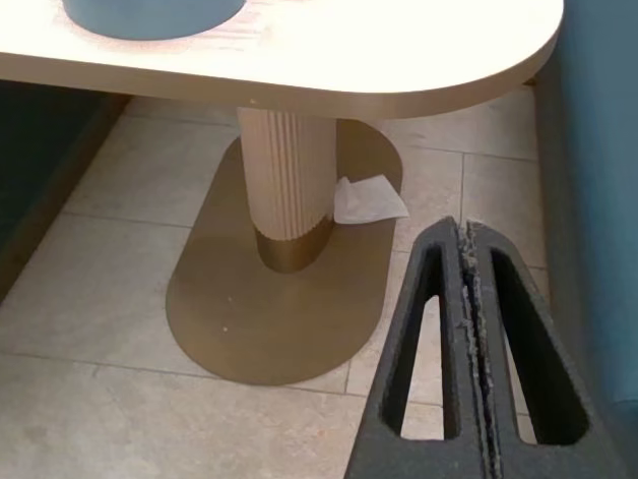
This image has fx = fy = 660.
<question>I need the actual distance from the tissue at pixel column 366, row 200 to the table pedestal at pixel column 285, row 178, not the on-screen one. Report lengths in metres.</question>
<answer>0.292 m</answer>
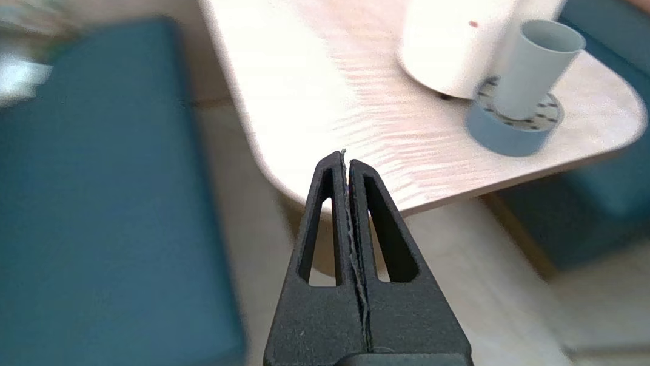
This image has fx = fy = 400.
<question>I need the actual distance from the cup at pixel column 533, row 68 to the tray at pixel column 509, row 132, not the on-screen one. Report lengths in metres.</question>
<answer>0.096 m</answer>
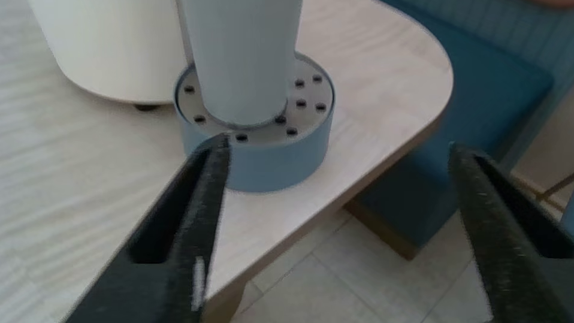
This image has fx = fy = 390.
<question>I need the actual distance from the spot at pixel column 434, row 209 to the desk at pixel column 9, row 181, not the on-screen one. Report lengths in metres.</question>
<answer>0.709 m</answer>
